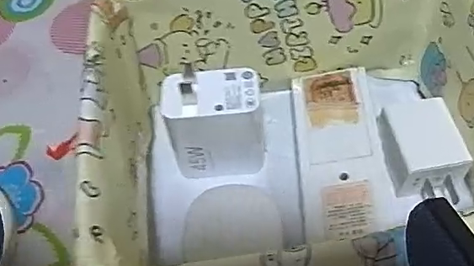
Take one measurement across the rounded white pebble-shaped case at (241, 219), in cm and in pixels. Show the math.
Physical span ≈ 4.5 cm
Edges: (183, 226), (278, 215)
Span in pixels = √((278 − 183)² + (226 − 215)²) = 96 px
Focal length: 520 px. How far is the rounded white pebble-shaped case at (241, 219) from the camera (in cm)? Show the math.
Depth = focal length × physical span / span in pixels = 520 × 4.5 / 96 = 24.4 cm
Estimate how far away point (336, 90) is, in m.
0.278
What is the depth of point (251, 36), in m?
0.272
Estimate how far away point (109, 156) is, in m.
0.197
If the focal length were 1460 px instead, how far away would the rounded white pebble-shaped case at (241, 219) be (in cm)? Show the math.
Depth = focal length × physical span / span in pixels = 1460 × 4.5 / 96 = 68.4 cm
